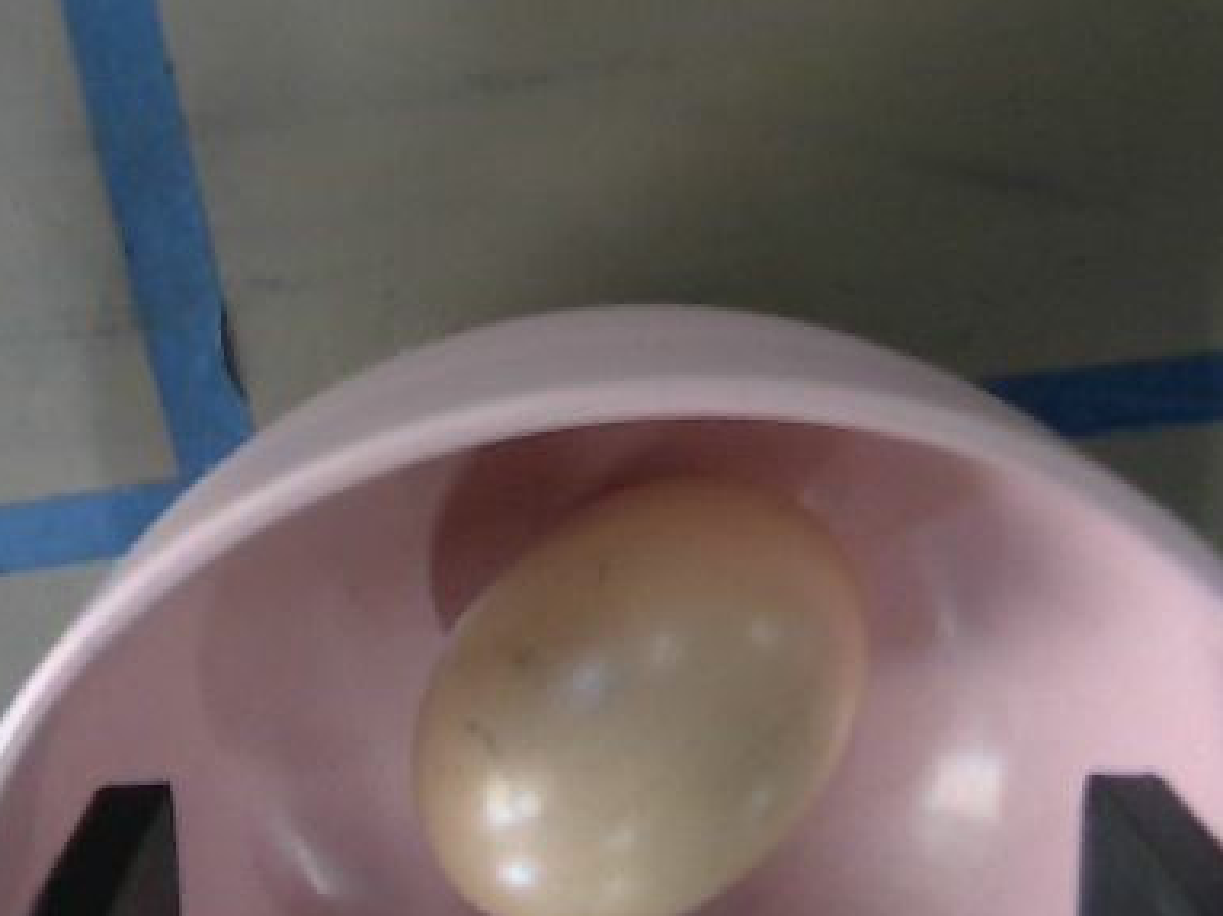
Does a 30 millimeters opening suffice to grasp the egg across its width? no
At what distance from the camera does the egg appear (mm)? The egg sits about 165 millimeters away.
